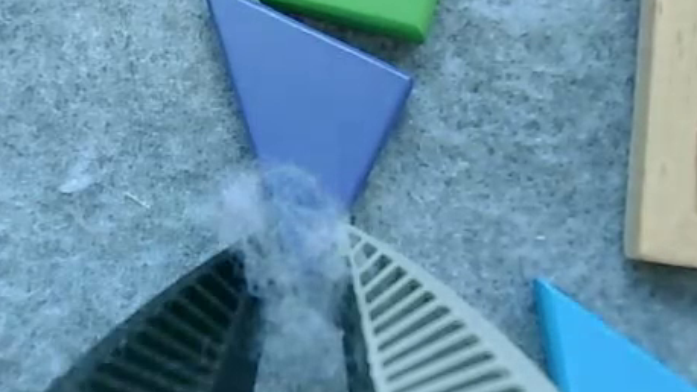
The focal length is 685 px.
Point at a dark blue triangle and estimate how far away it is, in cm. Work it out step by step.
Pixel: (308, 92)
Edges: (251, 148), (311, 28)
Apparent span = √((311 - 251)² + (148 - 28)²) = 134 px
Physical span ≈ 2.6 cm
Distance from the camera = focal length × physical span / apparent span = 685 × 2.6 / 134 = 13.3 cm
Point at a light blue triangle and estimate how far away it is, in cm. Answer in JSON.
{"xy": [631, 389], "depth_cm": 11.7}
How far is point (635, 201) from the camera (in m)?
0.12
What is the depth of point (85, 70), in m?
0.14
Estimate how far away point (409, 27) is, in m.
0.13
